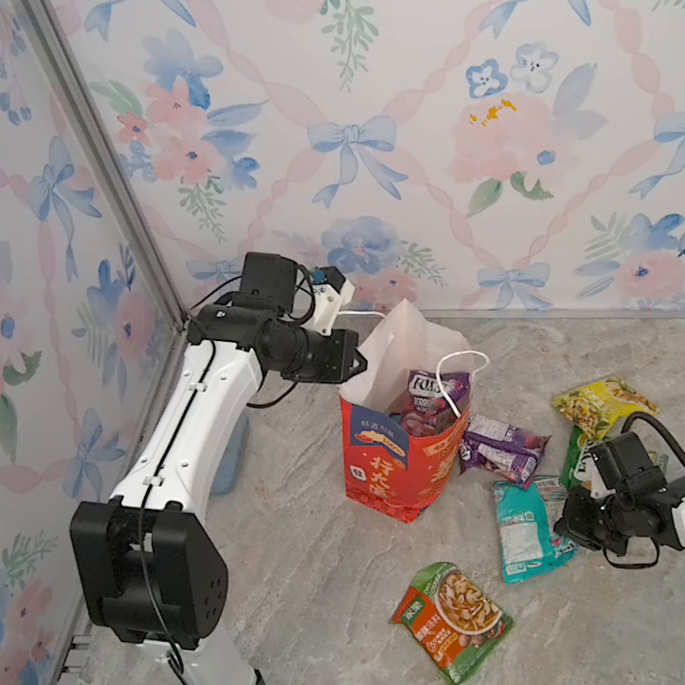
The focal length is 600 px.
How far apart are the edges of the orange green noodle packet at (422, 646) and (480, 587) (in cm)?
11.7
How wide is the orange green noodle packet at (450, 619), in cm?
14.6
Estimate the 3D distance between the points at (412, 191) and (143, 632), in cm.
80.5
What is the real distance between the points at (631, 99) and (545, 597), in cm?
76.3
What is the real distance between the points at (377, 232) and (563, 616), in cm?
72.2
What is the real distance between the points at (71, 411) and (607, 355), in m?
0.925
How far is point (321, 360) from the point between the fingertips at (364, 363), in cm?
11.6
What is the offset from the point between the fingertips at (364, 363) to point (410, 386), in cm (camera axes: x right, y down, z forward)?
5.9, 3.3, 10.5
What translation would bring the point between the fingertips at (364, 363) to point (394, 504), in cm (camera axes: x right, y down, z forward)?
3.5, 21.8, 10.5
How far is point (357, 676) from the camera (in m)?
0.807
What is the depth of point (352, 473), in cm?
89.1
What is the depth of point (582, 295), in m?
1.244
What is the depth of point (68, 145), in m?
0.914
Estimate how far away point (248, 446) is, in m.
1.037
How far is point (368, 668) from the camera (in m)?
0.816
